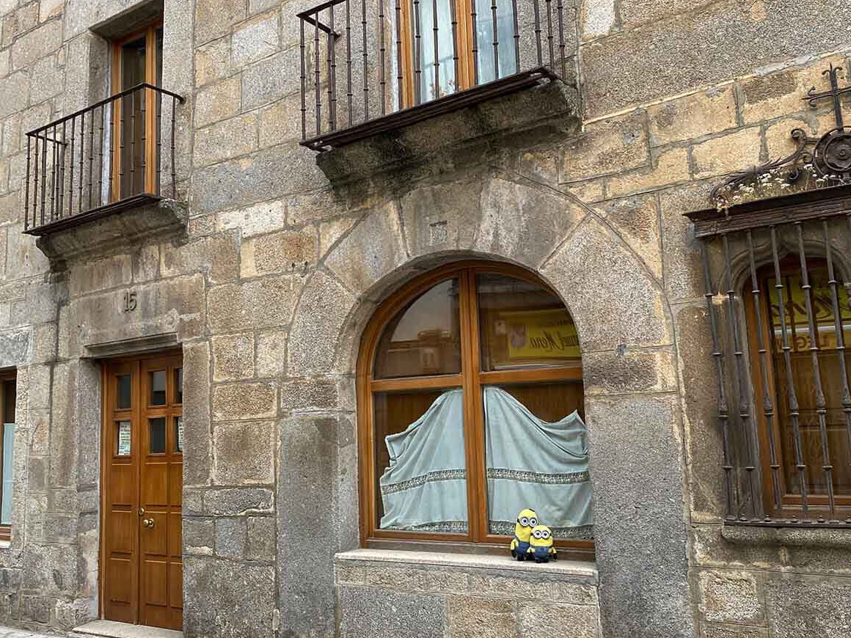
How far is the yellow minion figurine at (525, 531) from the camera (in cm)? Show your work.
Opposite edges: (530, 509), (516, 560)
Actual size ≈ 28.7 cm
Size in the image = √((530 − 516)² + (560 − 509)²) = 53 px
Focal length ≈ 880 px
Distance = focal length × actual size ÷ size in the image = 880 × 28.7 ÷ 53 = 476.5 cm
